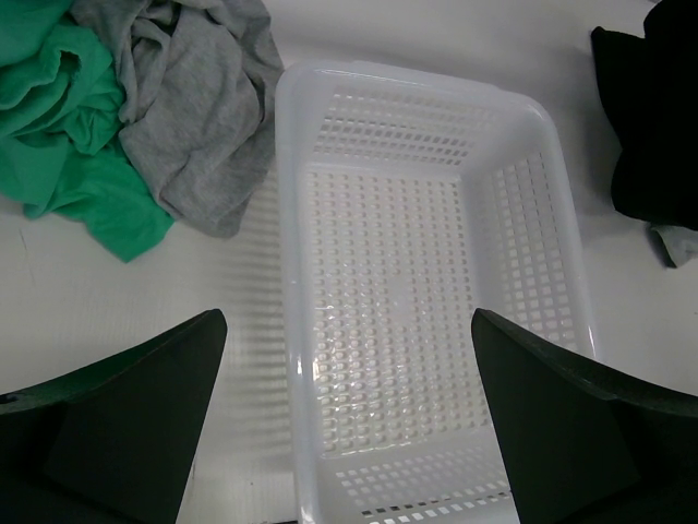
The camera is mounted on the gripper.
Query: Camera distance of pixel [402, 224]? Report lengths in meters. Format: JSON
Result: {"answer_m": 0.436}
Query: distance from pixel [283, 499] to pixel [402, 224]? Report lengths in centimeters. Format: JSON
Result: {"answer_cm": 27.2}
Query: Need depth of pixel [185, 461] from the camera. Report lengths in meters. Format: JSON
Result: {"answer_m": 0.117}
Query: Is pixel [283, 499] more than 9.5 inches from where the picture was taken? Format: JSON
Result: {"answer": true}
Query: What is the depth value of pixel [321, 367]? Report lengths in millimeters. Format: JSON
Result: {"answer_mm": 375}
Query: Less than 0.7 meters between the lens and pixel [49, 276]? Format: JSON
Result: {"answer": true}
